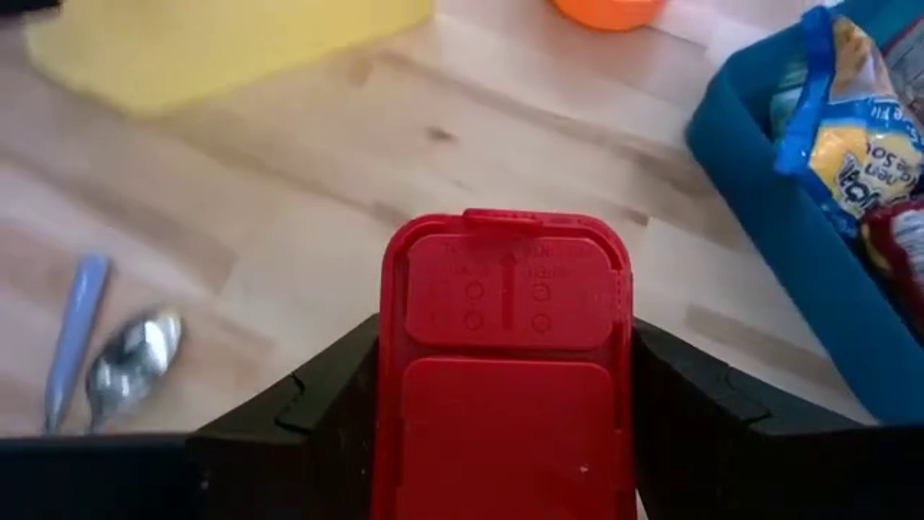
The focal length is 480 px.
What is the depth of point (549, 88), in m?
0.34
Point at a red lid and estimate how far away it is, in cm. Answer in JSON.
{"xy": [506, 435], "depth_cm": 8.4}
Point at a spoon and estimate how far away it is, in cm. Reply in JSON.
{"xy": [133, 361], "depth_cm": 28.2}
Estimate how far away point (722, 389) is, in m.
0.07
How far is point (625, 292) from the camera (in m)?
0.09
